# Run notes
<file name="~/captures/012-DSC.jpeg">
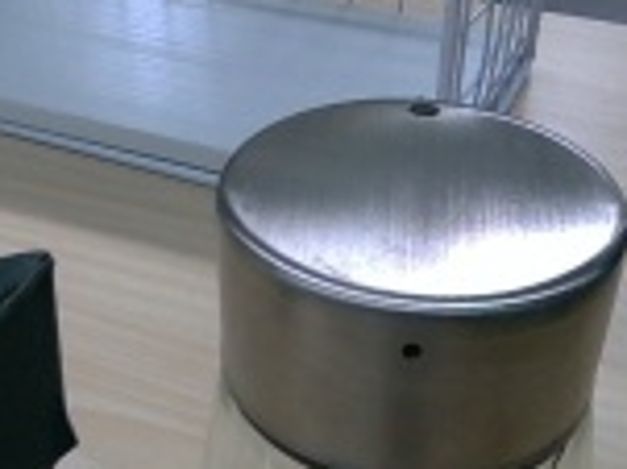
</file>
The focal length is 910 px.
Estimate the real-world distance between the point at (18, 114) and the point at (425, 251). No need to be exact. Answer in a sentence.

As the crow flies, the point at (18, 114) to the point at (425, 251) is 26 centimetres.

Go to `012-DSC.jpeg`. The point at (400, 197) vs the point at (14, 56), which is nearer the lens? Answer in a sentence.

Between the point at (14, 56) and the point at (400, 197), the nearer to the camera turns out to be the point at (400, 197).

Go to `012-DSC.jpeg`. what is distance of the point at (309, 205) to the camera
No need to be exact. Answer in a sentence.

Looking through the camera, the point at (309, 205) is about 11 centimetres away.

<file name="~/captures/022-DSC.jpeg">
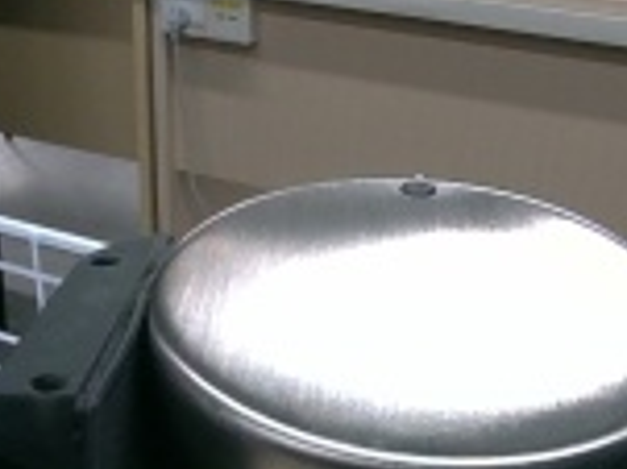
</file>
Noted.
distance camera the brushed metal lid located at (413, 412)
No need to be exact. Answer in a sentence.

Measured from the camera, the brushed metal lid located at (413, 412) is 6 centimetres away.

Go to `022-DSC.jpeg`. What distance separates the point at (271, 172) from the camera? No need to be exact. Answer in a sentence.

The z-distance from the camera to the point at (271, 172) is 163 centimetres.

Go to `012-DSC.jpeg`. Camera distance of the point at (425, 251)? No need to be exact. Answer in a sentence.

The scene depth at the point at (425, 251) is 10 centimetres.

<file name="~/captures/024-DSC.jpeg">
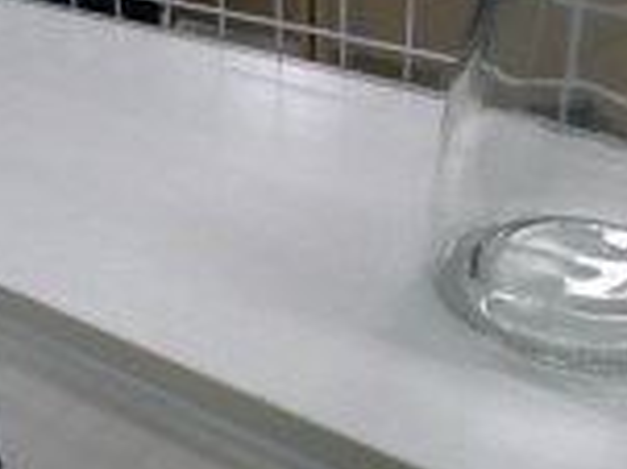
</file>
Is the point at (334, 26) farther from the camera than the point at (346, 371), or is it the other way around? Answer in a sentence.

Between the point at (334, 26) and the point at (346, 371), the object deeper in the scene is the point at (334, 26).

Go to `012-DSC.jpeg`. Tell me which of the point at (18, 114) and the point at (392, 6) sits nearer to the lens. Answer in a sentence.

Between the point at (18, 114) and the point at (392, 6), the one that comes first in depth is the point at (18, 114).

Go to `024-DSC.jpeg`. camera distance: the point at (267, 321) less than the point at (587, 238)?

no

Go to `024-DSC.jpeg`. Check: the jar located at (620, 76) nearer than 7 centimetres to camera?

no

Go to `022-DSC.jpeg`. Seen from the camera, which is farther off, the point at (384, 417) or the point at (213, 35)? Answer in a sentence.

Ranking the point at (384, 417) and the point at (213, 35) by depth, the farther comes out as the point at (213, 35).

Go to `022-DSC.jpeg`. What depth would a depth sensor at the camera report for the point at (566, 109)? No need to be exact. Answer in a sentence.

The camera is separated from the point at (566, 109) by 138 centimetres.

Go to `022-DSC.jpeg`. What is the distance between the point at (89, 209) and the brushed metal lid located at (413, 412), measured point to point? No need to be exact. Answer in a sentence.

The vector from the point at (89, 209) to the brushed metal lid located at (413, 412) has a length of 233 centimetres.

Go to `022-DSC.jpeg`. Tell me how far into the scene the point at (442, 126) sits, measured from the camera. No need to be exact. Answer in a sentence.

The point at (442, 126) is at a depth of 147 centimetres.

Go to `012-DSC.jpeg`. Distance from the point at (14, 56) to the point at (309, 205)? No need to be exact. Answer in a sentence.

Measured point to point, the point at (309, 205) and the point at (14, 56) are 32 centimetres apart.

